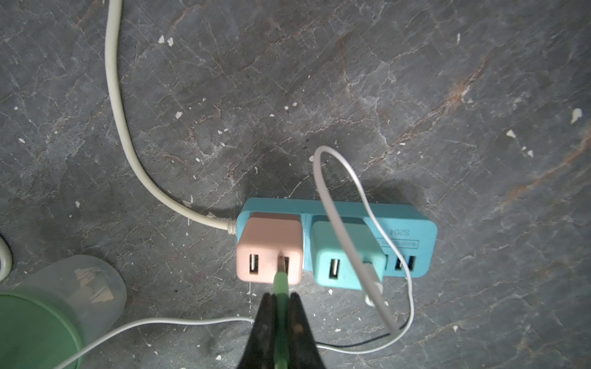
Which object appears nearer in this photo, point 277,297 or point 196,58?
point 277,297

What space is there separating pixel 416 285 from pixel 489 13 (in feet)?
0.727

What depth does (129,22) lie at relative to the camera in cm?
16.3

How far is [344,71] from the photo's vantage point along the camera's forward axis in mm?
165

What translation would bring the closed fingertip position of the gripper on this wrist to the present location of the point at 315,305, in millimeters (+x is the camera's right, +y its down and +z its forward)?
(33, 69, 125)

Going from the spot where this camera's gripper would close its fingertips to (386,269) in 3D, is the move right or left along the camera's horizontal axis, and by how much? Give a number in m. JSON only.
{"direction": "right", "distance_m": 0.084}

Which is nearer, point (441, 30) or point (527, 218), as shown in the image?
point (441, 30)

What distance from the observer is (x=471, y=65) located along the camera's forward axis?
16.0 centimetres

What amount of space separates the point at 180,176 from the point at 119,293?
5.38 inches

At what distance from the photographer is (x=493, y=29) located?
0.154 m

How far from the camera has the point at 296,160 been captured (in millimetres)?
184

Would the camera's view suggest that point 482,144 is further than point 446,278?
No

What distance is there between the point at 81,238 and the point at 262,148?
0.684ft

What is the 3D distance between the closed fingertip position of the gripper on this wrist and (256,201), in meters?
0.097

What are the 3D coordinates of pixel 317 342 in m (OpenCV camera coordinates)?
(0.037, 0.165, 0.233)

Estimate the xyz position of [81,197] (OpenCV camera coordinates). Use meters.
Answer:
(-0.198, 0.012, 0.201)

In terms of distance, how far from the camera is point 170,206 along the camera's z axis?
0.192m

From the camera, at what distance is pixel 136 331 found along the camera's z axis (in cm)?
24.0

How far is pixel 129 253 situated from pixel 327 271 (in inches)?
8.22

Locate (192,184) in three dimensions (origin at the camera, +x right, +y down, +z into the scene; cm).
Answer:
(-8.6, -0.1, 19.3)

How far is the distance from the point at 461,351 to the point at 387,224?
0.640 feet

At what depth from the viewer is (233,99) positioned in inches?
6.84

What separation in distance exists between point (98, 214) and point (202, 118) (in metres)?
0.142

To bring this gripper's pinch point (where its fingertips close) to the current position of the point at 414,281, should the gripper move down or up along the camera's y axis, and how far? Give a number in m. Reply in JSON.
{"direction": "down", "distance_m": 0.040}

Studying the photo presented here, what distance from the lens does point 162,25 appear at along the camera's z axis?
163 millimetres

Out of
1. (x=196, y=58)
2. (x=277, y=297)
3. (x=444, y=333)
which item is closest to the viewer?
(x=277, y=297)

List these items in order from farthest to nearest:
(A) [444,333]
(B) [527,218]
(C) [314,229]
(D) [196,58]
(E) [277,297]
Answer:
(A) [444,333], (B) [527,218], (D) [196,58], (C) [314,229], (E) [277,297]
